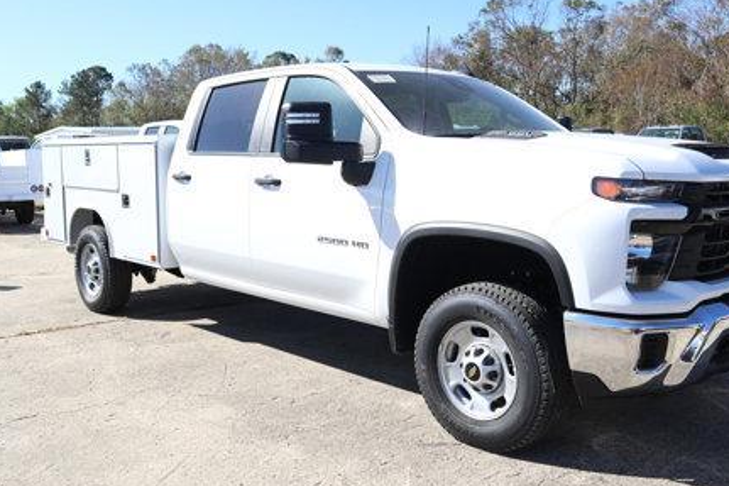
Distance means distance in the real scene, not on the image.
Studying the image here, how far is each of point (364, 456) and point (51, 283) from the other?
20.0ft

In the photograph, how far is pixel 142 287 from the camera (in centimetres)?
860

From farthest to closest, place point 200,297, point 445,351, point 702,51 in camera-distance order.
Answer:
point 702,51 → point 200,297 → point 445,351

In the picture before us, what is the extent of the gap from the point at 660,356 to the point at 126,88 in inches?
2605

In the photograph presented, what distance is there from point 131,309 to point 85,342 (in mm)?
1179

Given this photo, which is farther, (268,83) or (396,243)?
(268,83)

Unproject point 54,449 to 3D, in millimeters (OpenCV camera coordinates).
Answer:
(-1571, 1046, 4208)

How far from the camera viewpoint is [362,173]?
444 cm

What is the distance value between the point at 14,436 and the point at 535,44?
46113mm

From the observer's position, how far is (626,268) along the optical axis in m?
3.49

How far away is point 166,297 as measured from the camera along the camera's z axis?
316 inches

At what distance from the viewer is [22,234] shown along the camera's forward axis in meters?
14.5

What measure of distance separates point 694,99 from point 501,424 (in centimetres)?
4490

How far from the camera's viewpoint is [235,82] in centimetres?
575

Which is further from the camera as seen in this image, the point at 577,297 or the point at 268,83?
the point at 268,83

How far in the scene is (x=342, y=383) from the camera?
5.21 m

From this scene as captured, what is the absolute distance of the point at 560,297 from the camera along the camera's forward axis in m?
3.69

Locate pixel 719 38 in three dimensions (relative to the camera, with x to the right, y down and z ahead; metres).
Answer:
(19.17, -11.05, 43.67)

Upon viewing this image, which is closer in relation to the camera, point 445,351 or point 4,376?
point 445,351

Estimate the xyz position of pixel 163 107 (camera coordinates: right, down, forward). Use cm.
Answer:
(-1490, -1003, 6047)

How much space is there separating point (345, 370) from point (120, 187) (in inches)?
96.7

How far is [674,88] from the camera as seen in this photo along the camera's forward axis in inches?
1811

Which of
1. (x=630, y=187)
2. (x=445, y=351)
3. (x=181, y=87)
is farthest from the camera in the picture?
(x=181, y=87)
